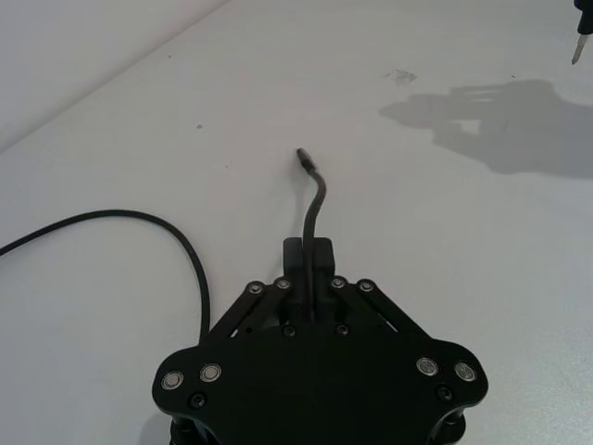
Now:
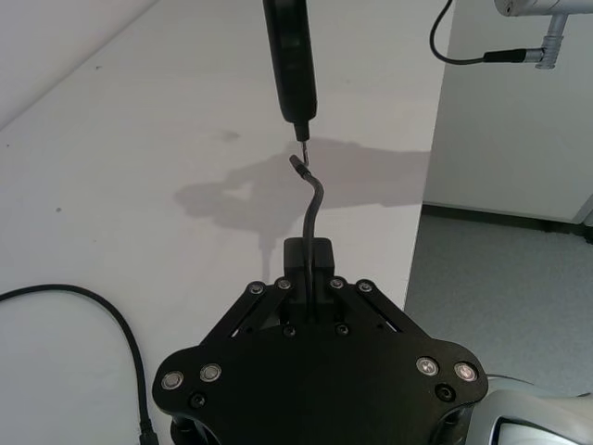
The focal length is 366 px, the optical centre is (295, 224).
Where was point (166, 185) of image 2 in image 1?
[321, 120]
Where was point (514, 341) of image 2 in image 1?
out of view
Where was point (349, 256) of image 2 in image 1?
[555, 251]
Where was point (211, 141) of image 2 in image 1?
[380, 79]
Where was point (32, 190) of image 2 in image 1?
[188, 106]
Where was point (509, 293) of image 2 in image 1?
out of view
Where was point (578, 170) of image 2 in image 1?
out of view
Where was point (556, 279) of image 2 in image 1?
out of view
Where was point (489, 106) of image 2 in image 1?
out of view
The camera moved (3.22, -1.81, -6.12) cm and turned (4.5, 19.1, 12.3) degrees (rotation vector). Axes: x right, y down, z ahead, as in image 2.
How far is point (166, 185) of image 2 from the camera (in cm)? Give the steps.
Same point in image 1: (321, 120)
Lens distortion: small
Without the rotation = (321, 120) rotated by (-4.5, -19.1, -12.3) degrees = (178, 157)
Shift in y = 157 - 185 = -28 px
Pixels from centre = 157 - 224 = -67 px
Depth = (focal length · move down - pixels from centre · move ahead) / shift = (366 · (-1.81) - (-67) · (-6.12)) / (-28) = (-662.46 - 410.04) / (-28) = -1072.5 / (-28) = 38.3 cm
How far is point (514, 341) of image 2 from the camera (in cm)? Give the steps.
Same point in image 1: out of view, so can't triangulate
Depth by eye ≈ 103.6 cm
